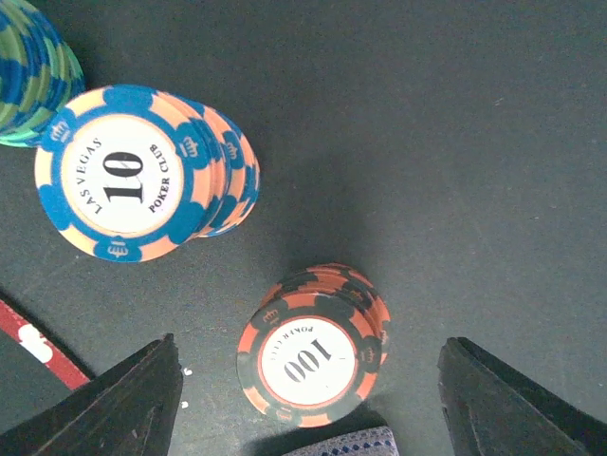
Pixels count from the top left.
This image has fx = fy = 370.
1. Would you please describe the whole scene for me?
Stacks of poker chips rest on a dark surface, seen from above. Parts of a red item with white markings and a dark, textured object are also in view near the left and bottom edges. Two dark gripper fingers reach in from the bottom of the photo.
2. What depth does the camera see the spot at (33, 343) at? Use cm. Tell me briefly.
Close to 13.7 cm.
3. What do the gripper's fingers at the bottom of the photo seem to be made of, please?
They seem to be made of black plastic or a similar dark material.
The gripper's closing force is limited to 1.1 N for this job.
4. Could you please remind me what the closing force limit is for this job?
The closing force limit for this job is 1.1 N.
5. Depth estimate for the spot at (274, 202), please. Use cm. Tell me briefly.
Maybe 13.7 cm.
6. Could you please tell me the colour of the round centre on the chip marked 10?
The round centre of the chip marked 10 is white.
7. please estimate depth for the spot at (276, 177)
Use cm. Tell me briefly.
Depth: 13.6 cm.
